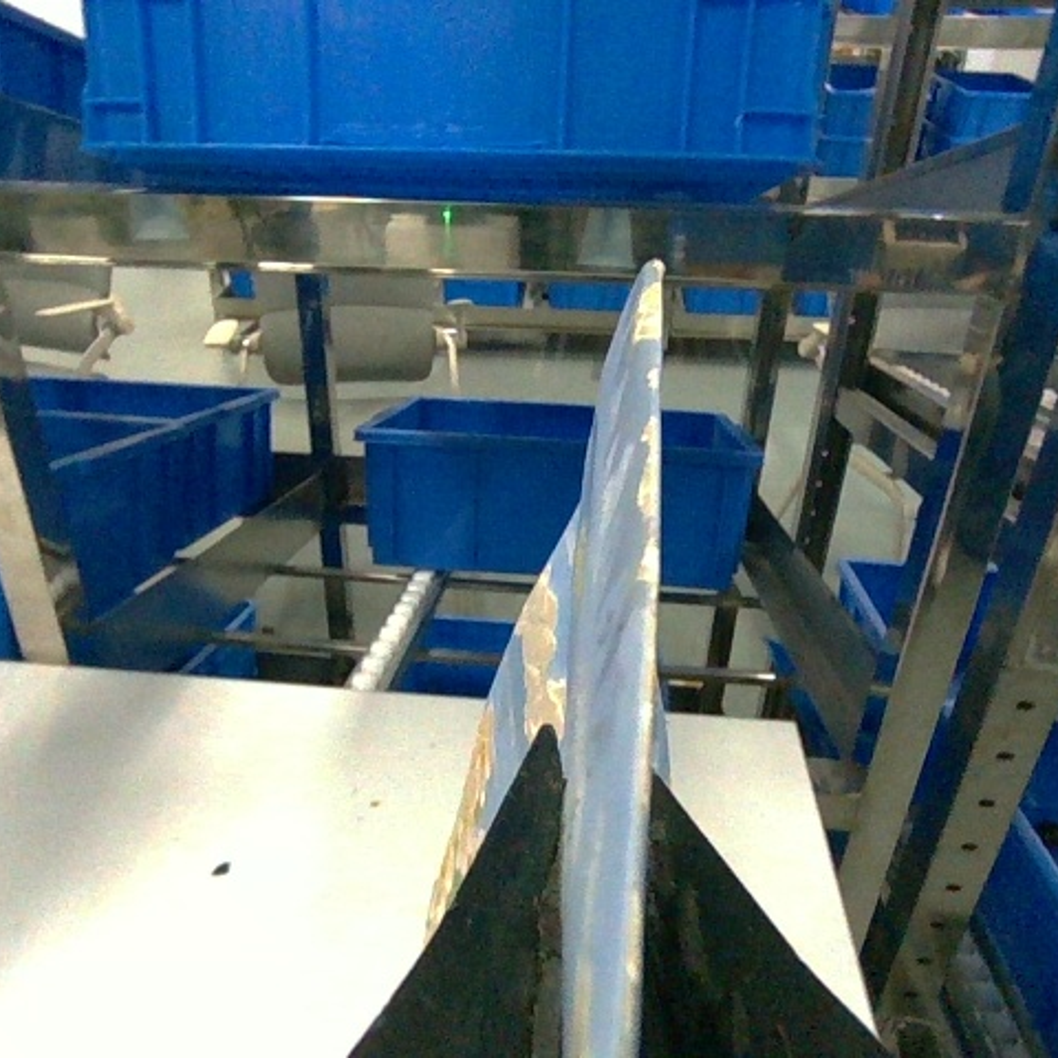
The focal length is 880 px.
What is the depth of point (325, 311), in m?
1.259
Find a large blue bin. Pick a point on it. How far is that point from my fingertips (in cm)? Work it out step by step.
Where the fingertips would meet: at (584, 747), depth ~ 10.1 cm
Large blue bin: at (602, 100), depth ~ 45.4 cm
Ahead = object depth - fingertip depth = 45.4 - 10.1 = 35.3 cm
Right of the fingertips ~ 4.1 cm
Down from the fingertips ~ -25.6 cm
Distance = sqrt(ahead**2 + right**2 + down**2) = sqrt(35.3**2 + 4.1**2 + (-25.6)**2) = 43.8 cm
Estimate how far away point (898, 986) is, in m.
0.763
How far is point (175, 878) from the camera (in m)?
0.498
